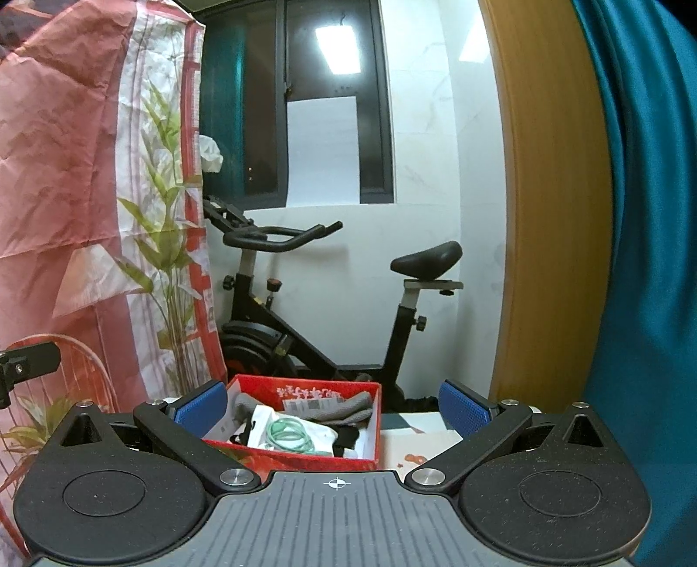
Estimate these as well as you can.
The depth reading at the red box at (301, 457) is 0.425 m.
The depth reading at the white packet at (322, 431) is 0.545 m.
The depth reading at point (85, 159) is 0.471 m.
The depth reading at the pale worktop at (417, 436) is 0.639 m.
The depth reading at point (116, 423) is 0.073 m.
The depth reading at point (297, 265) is 1.385 m.
